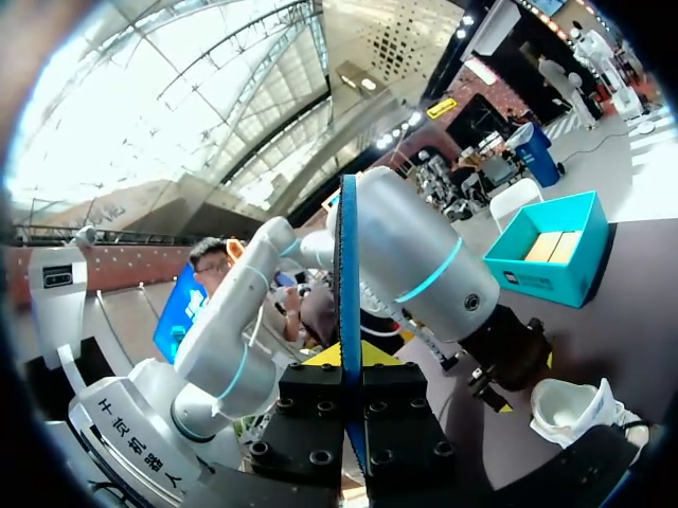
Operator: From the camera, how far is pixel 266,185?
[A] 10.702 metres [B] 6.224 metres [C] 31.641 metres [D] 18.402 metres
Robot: [B]
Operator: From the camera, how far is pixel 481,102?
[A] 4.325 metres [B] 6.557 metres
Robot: [A]
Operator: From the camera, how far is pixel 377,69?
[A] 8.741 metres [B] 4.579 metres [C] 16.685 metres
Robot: [B]
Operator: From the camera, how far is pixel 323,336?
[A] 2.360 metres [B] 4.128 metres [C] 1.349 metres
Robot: [C]
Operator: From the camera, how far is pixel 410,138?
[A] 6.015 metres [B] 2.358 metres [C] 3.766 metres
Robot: [A]
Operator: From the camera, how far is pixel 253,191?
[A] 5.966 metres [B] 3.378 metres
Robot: [A]
